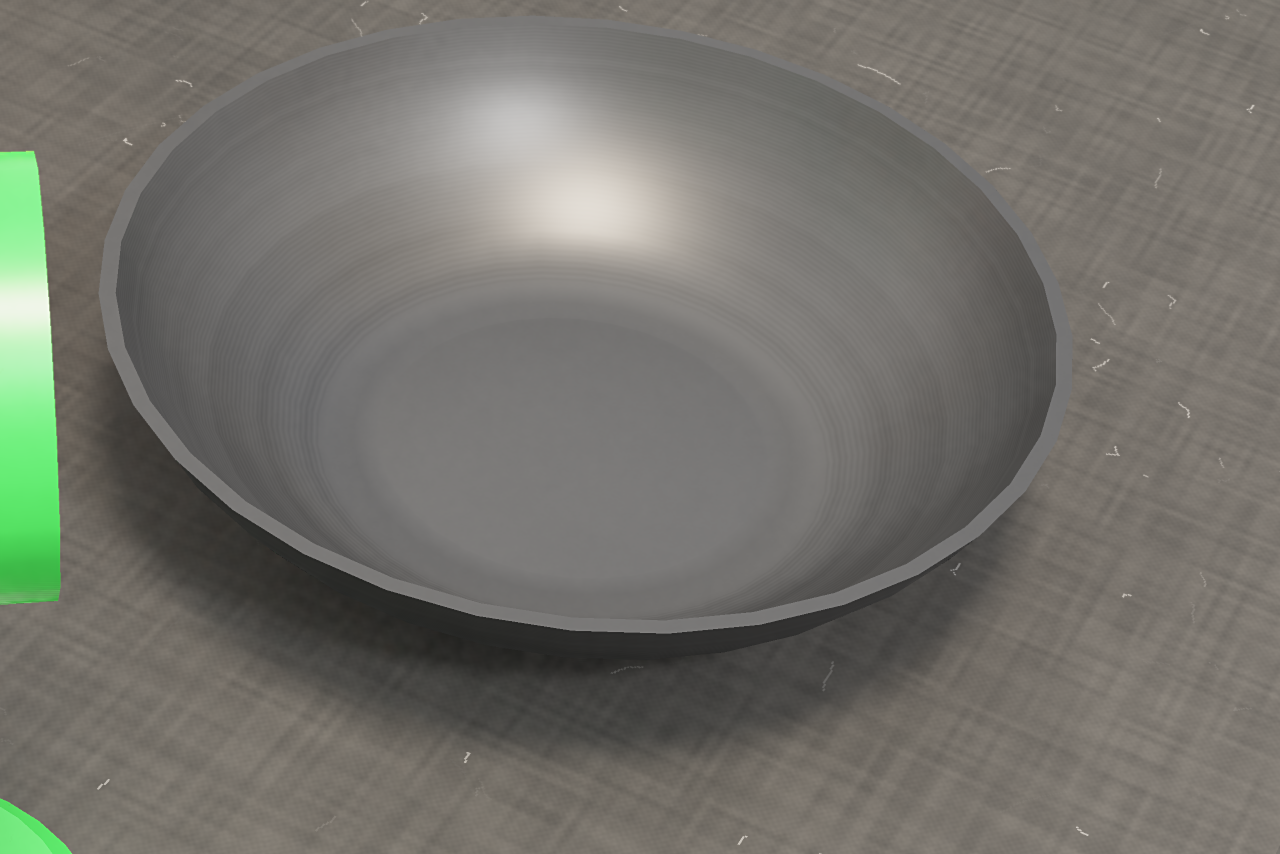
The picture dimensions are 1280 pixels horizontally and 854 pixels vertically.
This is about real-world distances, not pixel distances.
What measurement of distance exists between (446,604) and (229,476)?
6.6cm

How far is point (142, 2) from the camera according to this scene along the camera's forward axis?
0.68 metres

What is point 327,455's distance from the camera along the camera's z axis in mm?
568

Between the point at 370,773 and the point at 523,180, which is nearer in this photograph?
the point at 370,773

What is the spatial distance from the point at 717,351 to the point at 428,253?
6.2 centimetres

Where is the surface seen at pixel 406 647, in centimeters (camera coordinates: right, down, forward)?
(-4.2, 3.9, 53.9)

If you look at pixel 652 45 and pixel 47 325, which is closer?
pixel 47 325

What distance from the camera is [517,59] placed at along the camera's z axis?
2.032ft

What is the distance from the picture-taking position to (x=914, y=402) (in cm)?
58.2

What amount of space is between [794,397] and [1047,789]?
0.10 metres

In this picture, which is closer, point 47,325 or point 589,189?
point 47,325

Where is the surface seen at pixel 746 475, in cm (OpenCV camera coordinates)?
(2.0, 0.9, 57.8)

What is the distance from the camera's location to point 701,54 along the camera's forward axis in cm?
62.0

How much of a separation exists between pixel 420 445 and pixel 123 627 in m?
0.07

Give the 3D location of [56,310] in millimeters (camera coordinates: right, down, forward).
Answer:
(-115, -23, 599)

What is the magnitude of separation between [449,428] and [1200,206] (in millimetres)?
189

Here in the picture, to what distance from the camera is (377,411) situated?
1.904ft

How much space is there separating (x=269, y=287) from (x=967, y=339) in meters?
0.14

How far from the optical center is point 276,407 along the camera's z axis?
57.0 centimetres

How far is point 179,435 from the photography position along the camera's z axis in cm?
52.8

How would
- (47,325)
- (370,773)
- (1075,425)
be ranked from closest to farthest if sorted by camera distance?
(47,325)
(370,773)
(1075,425)

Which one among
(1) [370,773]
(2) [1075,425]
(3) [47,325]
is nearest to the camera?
(3) [47,325]

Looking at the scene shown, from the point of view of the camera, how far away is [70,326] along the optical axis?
0.60 meters
